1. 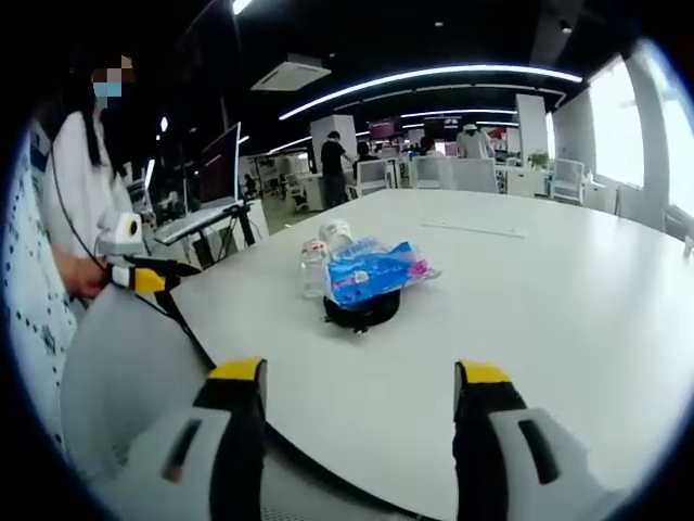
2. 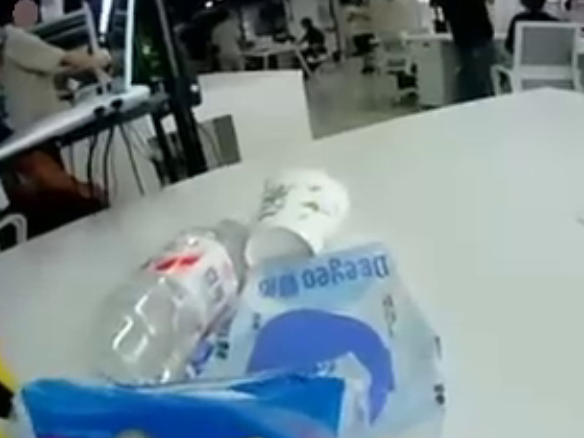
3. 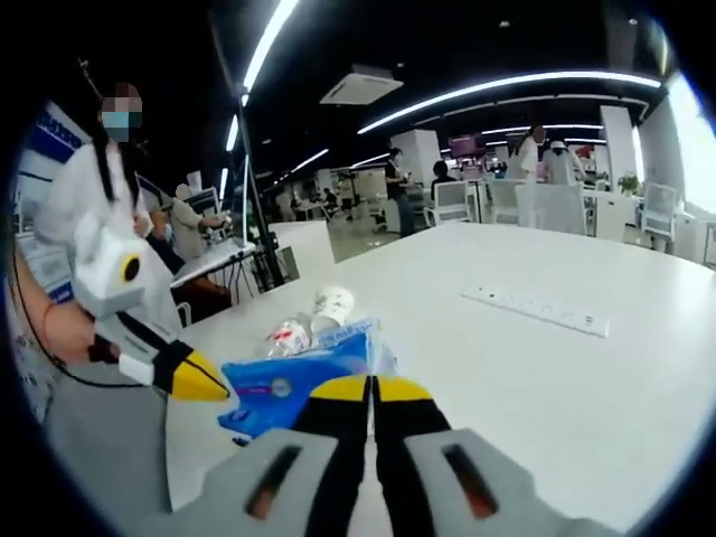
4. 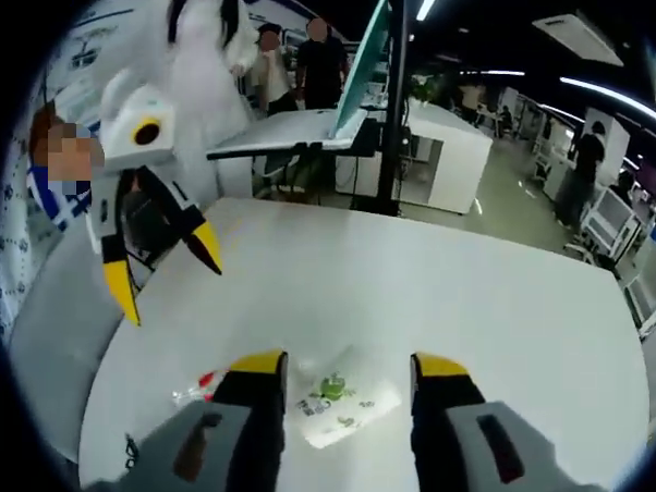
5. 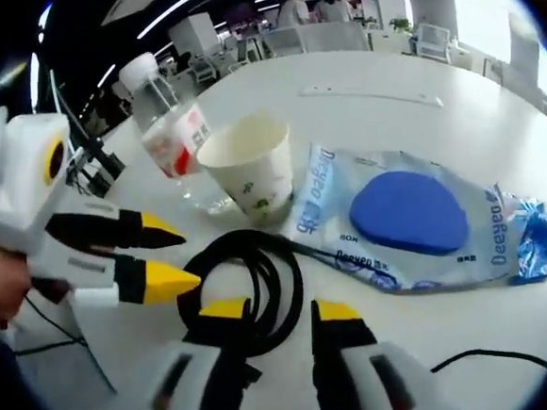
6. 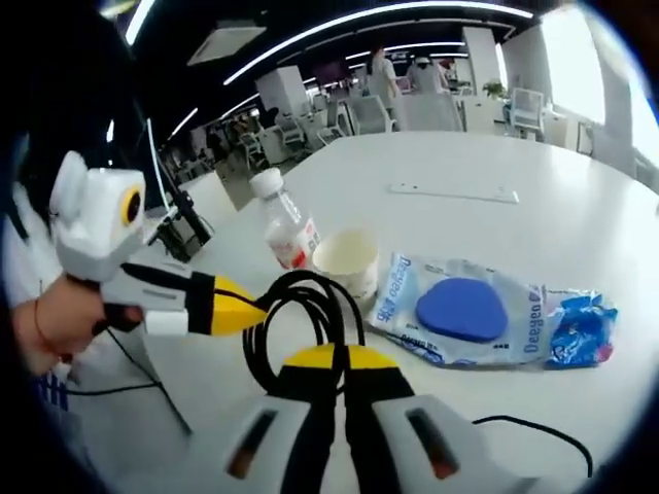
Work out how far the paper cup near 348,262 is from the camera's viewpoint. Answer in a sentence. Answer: It's roughly 22.2 cm from the lens.
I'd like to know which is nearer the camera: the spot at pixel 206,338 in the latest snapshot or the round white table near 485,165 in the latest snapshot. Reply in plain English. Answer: Should be the spot at pixel 206,338 in the latest snapshot.
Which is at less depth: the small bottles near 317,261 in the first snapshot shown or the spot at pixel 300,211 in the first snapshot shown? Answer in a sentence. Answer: The small bottles near 317,261 in the first snapshot shown is in front.
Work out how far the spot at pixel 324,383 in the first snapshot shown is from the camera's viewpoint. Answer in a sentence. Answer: Its depth is about 21.2 cm.
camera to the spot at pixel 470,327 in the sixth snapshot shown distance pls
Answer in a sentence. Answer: Its depth is about 19.1 cm.
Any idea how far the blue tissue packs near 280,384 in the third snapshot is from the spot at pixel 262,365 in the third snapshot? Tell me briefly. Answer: ~2.0 cm
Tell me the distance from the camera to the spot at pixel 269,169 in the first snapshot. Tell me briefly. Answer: Somewhere near 512.9 cm.
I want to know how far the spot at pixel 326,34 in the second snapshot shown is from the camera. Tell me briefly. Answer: Depth: 548.4 cm.
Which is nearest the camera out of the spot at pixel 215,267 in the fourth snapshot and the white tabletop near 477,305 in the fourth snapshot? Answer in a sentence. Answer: The closer one is the spot at pixel 215,267 in the fourth snapshot.
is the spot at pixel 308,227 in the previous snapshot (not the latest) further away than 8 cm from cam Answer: Yes.
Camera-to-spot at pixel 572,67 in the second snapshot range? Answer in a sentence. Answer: I'd estimate 219.5 cm.
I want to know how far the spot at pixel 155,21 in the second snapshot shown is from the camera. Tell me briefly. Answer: Close to 63.9 cm.
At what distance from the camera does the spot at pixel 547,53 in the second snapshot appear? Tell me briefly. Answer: Estimated at 218.6 cm.
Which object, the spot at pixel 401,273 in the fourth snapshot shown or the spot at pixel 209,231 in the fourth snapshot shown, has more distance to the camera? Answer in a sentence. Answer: It would be the spot at pixel 401,273 in the fourth snapshot shown.
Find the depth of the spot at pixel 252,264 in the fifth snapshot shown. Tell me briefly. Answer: 15.6 cm, roughly.
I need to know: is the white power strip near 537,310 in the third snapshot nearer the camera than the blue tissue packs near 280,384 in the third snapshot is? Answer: No.
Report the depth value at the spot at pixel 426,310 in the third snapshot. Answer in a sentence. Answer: It's roughly 41.2 cm from the lens.
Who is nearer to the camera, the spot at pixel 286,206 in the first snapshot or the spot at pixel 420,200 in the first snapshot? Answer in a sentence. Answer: Pretty sure it's the spot at pixel 420,200 in the first snapshot.
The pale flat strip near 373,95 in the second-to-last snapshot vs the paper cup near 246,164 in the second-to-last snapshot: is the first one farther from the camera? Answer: Yes.
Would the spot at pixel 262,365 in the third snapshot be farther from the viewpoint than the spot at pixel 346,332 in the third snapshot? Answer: No.
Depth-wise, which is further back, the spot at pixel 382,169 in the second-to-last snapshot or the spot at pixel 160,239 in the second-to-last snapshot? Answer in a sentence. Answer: The spot at pixel 382,169 in the second-to-last snapshot is further.
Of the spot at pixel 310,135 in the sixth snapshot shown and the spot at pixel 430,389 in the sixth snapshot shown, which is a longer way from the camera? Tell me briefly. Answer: The spot at pixel 310,135 in the sixth snapshot shown.
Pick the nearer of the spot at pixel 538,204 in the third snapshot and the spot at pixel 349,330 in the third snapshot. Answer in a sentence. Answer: The spot at pixel 349,330 in the third snapshot is nearer.
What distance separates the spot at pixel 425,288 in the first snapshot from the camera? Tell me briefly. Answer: Depth: 34.2 cm.
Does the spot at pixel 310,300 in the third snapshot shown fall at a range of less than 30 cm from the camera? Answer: No.
